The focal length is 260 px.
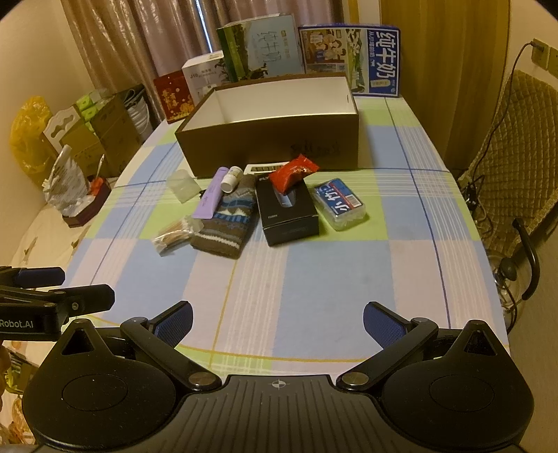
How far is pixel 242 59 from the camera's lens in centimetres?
58.4

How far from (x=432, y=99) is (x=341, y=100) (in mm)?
431

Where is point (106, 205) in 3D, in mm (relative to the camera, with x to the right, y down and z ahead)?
(-434, -91, 552)

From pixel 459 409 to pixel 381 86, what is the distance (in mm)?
808

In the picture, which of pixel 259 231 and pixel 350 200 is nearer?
pixel 350 200

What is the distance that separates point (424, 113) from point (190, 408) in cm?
102.1

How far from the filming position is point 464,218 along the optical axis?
14.14 inches

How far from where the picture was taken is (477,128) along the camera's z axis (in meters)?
0.743

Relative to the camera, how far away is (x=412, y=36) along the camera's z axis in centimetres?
53.7

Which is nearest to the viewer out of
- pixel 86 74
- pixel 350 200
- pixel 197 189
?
pixel 350 200

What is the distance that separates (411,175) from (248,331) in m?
0.396

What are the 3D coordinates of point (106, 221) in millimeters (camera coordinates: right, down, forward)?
(-402, -46, 512)

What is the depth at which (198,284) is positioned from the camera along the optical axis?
0.368 metres

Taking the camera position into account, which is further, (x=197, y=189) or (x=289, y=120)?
(x=197, y=189)

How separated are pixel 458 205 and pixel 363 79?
0.476 m

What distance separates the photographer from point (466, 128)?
757 mm

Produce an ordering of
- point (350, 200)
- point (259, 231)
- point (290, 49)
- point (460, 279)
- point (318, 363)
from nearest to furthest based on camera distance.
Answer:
point (318, 363) → point (460, 279) → point (350, 200) → point (259, 231) → point (290, 49)

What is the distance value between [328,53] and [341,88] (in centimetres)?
15.2

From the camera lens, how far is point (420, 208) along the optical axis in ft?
1.277

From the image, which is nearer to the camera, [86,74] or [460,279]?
[460,279]

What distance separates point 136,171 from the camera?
61.6cm

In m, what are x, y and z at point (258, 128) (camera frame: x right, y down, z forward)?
(-0.034, -0.194, 0.422)

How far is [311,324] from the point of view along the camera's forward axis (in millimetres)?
306
